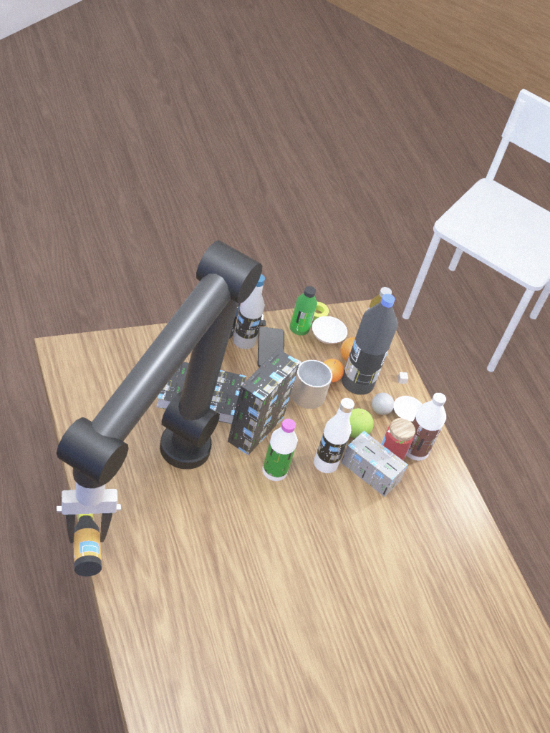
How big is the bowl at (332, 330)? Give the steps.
True size: about 9.2 cm
Edge pixels: (312, 330), (346, 330)
Size in the image = 346 - 312 = 34 px
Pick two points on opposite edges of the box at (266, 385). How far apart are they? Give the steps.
True size: about 26.5 cm
Edge pixels: (246, 454), (278, 348)
Size in the image = sqrt((278 - 246)^2 + (454 - 348)^2) = 111 px
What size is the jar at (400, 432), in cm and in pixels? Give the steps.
True size: about 8.5 cm
Edge pixels: (392, 452), (407, 419)
Size in the image = sqrt((407 - 392)^2 + (452 - 419)^2) = 36 px
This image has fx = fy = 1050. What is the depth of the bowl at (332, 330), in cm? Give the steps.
Depth = focal length * true size / size in the image = 1050 * 9.2 / 34 = 284.1 cm
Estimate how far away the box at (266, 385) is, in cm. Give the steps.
Depth = focal length * true size / size in the image = 1050 * 26.5 / 111 = 250.7 cm
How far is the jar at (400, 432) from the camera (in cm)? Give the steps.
Depth = focal length * true size / size in the image = 1050 * 8.5 / 36 = 247.9 cm
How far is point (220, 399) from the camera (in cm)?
255.3
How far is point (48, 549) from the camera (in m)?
3.105
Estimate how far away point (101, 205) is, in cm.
413.7
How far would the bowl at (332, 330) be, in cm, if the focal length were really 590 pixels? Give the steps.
Depth = focal length * true size / size in the image = 590 * 9.2 / 34 = 159.6 cm
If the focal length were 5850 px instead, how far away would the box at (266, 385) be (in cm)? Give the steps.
Depth = focal length * true size / size in the image = 5850 * 26.5 / 111 = 1396.6 cm
